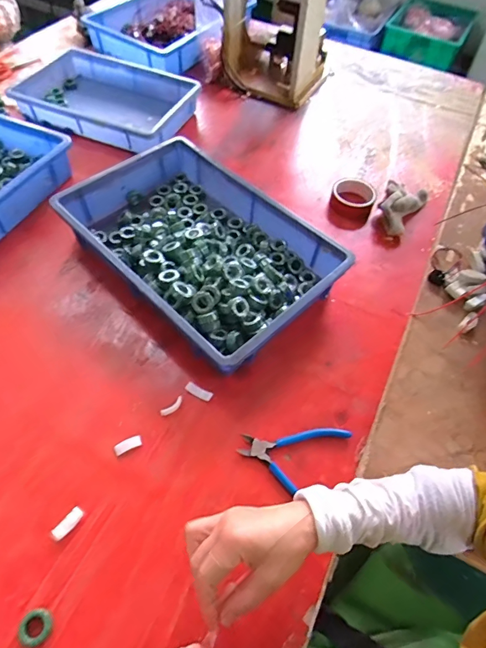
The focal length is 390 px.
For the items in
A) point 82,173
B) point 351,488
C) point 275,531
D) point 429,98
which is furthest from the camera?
point 429,98

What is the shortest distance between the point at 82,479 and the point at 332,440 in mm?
330

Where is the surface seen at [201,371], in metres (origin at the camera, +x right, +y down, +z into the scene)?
(-0.062, 0.070, 0.580)

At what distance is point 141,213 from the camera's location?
77.0 cm

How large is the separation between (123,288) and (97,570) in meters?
0.41

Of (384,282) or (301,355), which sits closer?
(301,355)

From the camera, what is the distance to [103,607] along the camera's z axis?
42.6cm

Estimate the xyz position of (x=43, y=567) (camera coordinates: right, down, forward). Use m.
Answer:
(-0.224, 0.274, 0.442)

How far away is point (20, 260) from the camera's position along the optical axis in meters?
0.70

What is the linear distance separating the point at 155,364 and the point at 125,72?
0.79m

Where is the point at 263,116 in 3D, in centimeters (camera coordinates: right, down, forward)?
(5.1, -52.4, 99.1)

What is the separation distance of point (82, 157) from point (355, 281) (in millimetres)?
637

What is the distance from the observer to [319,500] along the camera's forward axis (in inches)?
15.17

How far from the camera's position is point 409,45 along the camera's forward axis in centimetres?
204.2

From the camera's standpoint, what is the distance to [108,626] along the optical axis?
420 mm

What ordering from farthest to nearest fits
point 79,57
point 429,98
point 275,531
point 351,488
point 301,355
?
1. point 429,98
2. point 79,57
3. point 301,355
4. point 351,488
5. point 275,531

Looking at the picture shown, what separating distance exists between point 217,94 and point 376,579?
1109 millimetres

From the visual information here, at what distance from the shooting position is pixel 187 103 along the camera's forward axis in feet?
3.07

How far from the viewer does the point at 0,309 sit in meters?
0.65

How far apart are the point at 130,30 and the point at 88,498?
3.999ft

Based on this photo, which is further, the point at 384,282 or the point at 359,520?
the point at 384,282

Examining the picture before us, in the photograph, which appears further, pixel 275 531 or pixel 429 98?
pixel 429 98

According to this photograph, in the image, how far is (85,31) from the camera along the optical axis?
1072 millimetres
